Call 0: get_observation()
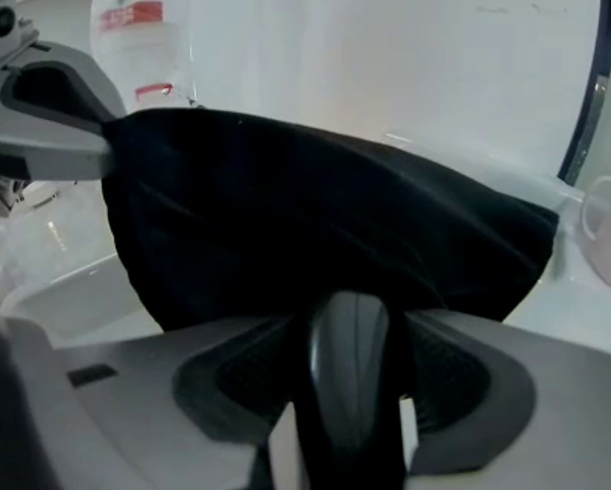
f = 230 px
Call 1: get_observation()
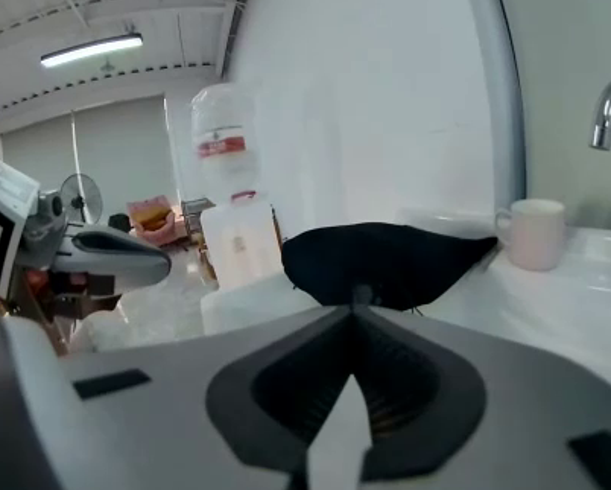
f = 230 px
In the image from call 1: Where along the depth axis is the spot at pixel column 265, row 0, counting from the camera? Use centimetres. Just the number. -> 106.9
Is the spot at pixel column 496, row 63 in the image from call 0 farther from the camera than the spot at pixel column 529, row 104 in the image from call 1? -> no
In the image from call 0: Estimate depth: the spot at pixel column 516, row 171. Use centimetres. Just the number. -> 19.1
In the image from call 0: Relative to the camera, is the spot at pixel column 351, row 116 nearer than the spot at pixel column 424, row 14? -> no
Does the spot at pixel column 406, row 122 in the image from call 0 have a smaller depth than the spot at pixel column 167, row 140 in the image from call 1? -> yes
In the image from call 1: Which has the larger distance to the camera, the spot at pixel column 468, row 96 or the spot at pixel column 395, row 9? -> spot at pixel column 395, row 9
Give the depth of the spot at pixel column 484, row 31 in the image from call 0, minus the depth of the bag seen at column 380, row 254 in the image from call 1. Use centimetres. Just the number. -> -18.8
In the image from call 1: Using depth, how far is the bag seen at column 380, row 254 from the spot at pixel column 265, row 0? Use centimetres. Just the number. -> 189.5
